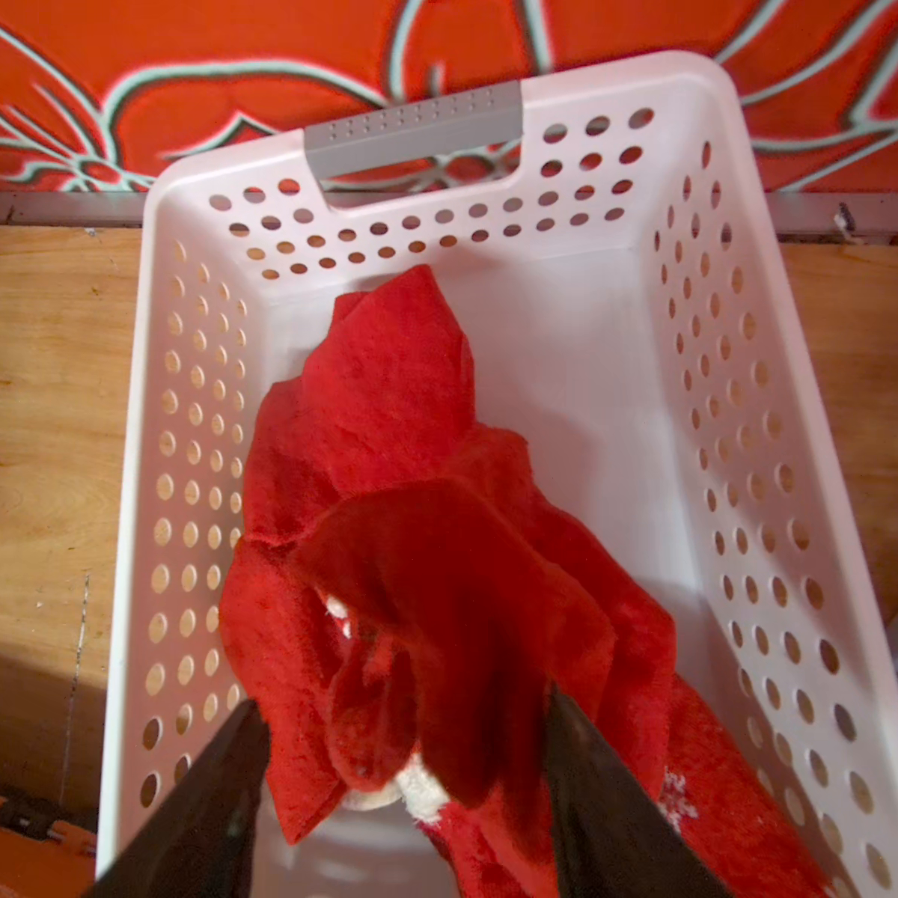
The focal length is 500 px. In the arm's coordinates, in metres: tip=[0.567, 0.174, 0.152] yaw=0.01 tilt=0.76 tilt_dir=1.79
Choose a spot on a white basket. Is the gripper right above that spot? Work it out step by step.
White basket: pixel (624, 307)
Where the gripper would land: (466, 649)
Offset right in the picture: about 0.077 m
Offset up in the picture: about 0.141 m
Picture right, in the arm's axes = (cos(yaw), sin(yaw)) = (cos(0.01), sin(0.01)) = (1.000, 0.010)
Picture up, in the arm's axes = (-sin(yaw), cos(yaw)) = (-0.010, 1.000)
Move = offset right * picture right + offset up * picture up = 0.077 * (1.000, 0.010) + 0.141 * (-0.010, 1.000) = (0.076, 0.142) m
Goal = tip + move = (0.567, 0.174) + (0.076, 0.142) = (0.643, 0.316) m
Distance to move = sqrt(0.076^2 + 0.142^2) = 0.161 m
Lined up (within 0.02 m)? 0.161 >= 0.02, so no
